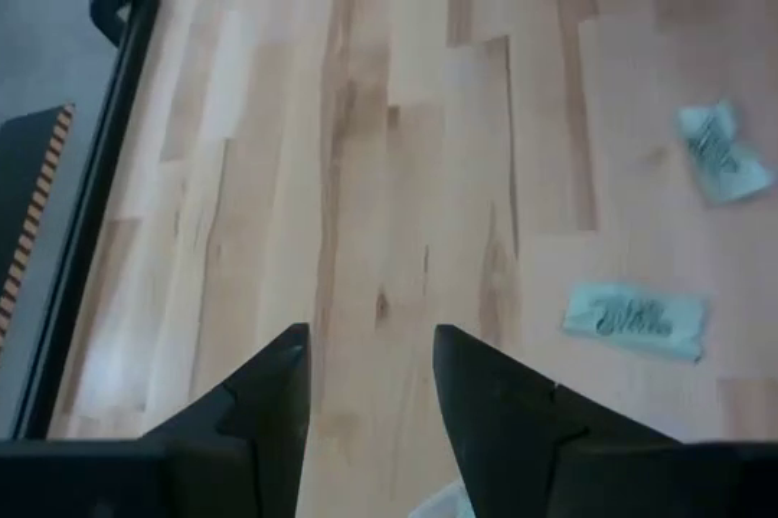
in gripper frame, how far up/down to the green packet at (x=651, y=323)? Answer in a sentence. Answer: For the arm to point straight at the green packet at (x=651, y=323), its up/down shift in the end effector's frame is 5.4 centimeters down.
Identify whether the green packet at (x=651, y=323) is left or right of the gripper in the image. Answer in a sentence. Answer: The green packet at (x=651, y=323) lies to the gripper's right.
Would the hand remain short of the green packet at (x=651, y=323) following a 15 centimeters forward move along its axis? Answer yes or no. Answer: No.
